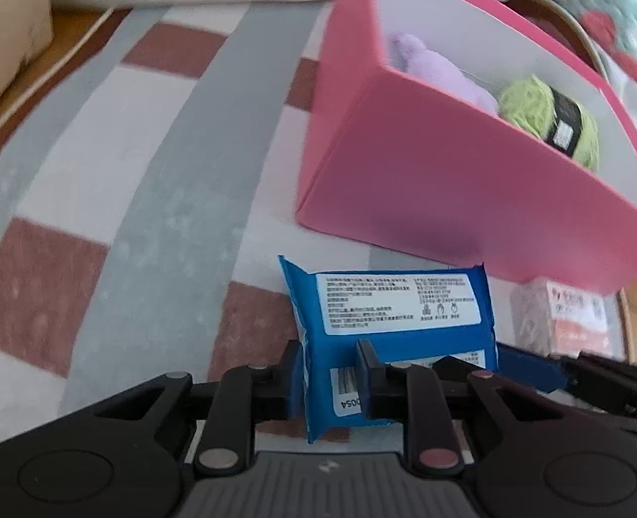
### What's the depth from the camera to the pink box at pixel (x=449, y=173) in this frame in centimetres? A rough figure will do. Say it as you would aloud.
fifteen centimetres

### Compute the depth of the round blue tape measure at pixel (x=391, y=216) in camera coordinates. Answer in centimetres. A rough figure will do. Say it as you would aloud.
can't see any round blue tape measure

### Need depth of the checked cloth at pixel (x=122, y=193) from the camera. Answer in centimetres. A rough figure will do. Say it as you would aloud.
eighteen centimetres

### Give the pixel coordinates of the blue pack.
(x=388, y=319)

